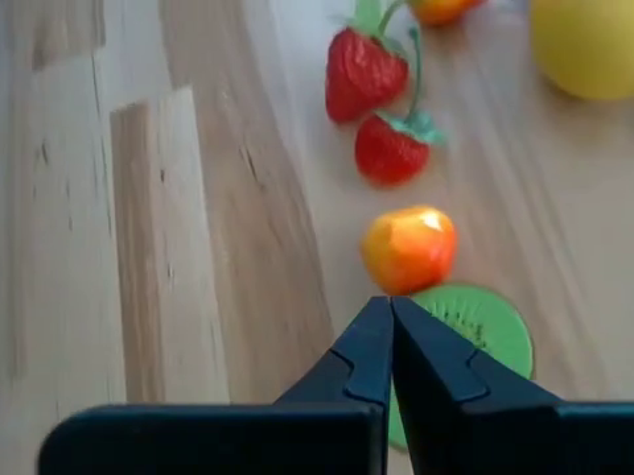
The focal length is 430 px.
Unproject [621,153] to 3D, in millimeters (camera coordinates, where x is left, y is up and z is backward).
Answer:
(-109, 30, -143)

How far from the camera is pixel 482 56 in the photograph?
167 mm

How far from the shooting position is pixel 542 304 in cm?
14.0

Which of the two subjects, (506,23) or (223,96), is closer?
(506,23)

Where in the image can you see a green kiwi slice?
(484, 339)

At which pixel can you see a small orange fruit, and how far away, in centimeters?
(410,248), 13.2 centimeters

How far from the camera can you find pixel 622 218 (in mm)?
138

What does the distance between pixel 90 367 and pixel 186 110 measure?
0.119m

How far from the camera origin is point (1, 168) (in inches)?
8.91

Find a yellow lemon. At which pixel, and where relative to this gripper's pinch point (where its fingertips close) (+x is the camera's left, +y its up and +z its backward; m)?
[609, 48], offset (-0.070, 0.077, -0.015)

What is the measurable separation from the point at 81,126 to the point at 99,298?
8.8 centimetres

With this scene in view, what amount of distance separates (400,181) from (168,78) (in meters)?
0.126

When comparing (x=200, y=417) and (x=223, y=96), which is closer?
(x=200, y=417)

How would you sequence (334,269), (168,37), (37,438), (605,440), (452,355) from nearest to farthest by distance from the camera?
(605,440) < (452,355) < (334,269) < (37,438) < (168,37)

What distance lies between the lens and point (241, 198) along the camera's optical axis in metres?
0.183

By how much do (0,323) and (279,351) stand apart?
134 millimetres

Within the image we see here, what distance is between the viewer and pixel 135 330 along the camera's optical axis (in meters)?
0.183

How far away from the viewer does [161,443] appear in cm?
3.5

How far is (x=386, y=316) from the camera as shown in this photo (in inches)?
3.53

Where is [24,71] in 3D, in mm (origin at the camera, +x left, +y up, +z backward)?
(154, 88, -238)
